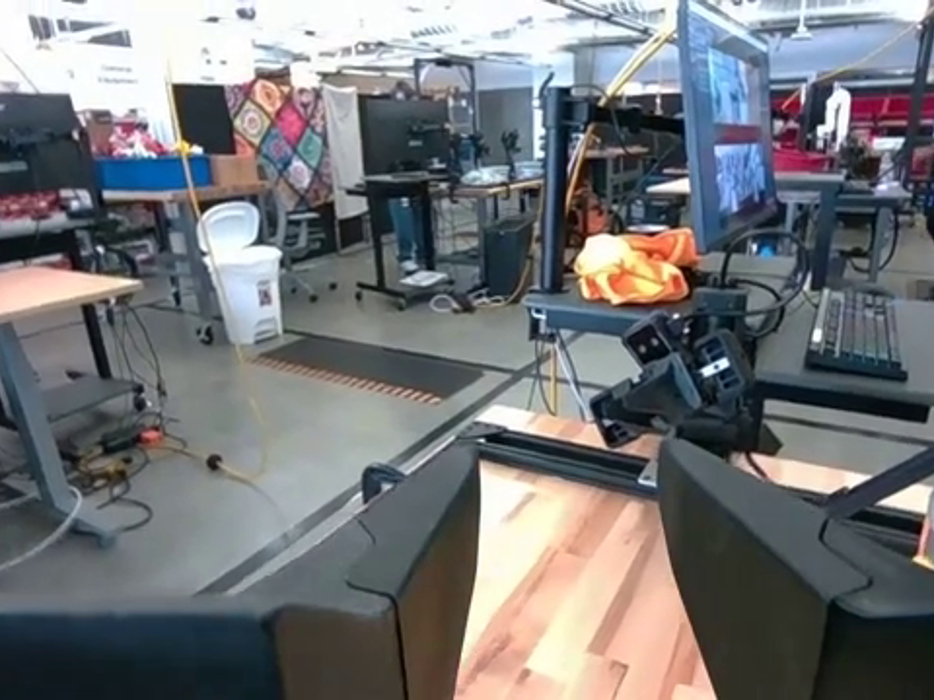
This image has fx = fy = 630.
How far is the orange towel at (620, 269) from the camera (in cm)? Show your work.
Physical span ≈ 23.9 cm
Edges: (577, 273), (695, 264)
Span in pixels = sqrt((695 - 577)^2 + (273 - 264)^2) = 118 px
Depth = focal length * physical span / span in pixels = 630 * 23.9 / 118 = 127.6 cm
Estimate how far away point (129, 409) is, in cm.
328.0
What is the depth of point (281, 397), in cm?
347.2
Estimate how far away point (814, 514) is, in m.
0.08
